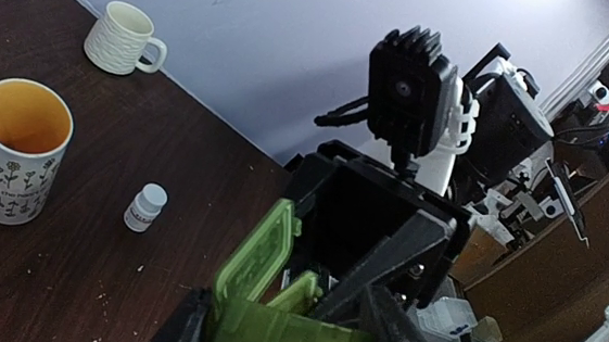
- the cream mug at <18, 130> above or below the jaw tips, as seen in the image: above
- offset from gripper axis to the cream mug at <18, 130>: left by 26.0 cm, down by 4.5 cm
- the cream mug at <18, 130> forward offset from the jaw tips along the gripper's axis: 19.4 cm
